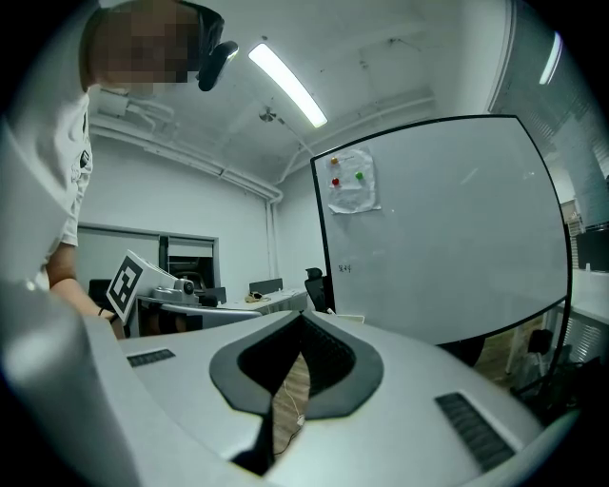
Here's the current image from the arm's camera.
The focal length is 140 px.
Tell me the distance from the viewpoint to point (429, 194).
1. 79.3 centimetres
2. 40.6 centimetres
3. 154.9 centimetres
2
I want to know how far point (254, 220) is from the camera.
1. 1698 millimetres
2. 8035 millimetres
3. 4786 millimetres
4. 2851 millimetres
4
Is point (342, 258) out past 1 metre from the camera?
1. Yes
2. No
2
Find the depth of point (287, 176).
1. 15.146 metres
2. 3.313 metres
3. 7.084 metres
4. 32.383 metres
2
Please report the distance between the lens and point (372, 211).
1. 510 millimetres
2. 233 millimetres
1
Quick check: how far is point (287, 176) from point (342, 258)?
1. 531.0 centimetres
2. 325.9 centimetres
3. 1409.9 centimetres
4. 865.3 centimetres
2
